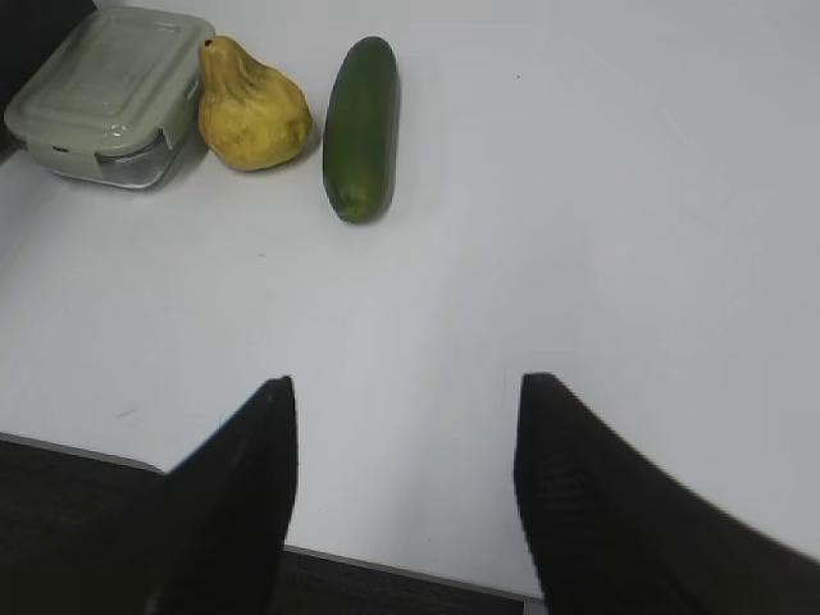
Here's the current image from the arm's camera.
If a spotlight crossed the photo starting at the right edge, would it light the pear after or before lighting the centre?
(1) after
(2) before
(1) after
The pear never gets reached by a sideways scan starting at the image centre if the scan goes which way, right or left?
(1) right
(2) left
(1) right
